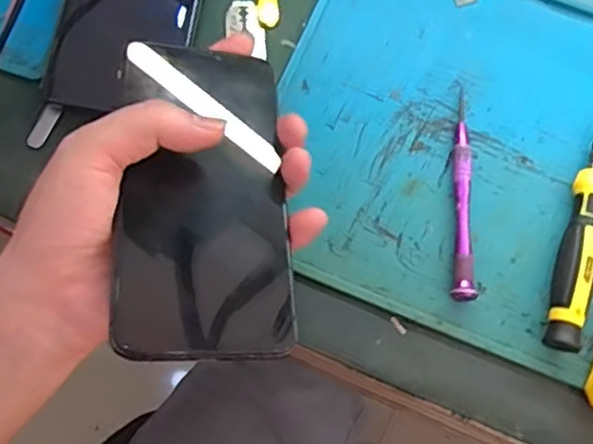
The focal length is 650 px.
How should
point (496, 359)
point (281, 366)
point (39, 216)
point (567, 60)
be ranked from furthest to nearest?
1. point (281, 366)
2. point (567, 60)
3. point (496, 359)
4. point (39, 216)

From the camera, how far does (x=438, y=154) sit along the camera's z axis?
353mm

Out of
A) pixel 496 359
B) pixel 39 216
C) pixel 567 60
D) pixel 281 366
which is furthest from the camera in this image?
pixel 281 366

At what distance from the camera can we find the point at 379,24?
378 millimetres

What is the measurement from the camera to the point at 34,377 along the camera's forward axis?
29.2 cm

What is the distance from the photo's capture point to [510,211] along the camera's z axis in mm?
343

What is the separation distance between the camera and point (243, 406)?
52.3 cm

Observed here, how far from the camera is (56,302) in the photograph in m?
0.273

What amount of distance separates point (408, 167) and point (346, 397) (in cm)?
30.7

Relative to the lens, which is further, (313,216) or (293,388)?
(293,388)

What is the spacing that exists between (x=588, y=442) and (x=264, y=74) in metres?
0.242

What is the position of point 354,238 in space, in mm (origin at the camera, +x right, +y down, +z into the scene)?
(31, 9, 341)

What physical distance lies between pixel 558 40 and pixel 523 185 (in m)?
0.092

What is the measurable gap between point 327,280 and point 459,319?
70mm

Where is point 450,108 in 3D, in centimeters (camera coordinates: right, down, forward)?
(8.6, -6.4, 36.0)

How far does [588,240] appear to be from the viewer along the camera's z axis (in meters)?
0.319

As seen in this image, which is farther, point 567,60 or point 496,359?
point 567,60

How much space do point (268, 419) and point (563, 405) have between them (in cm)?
27.2

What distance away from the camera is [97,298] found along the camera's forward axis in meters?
0.281

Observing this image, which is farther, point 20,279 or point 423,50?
point 423,50

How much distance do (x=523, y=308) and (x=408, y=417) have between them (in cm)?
77.0

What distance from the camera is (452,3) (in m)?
0.379

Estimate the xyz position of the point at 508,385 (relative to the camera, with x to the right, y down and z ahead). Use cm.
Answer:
(10.6, 8.2, 32.0)
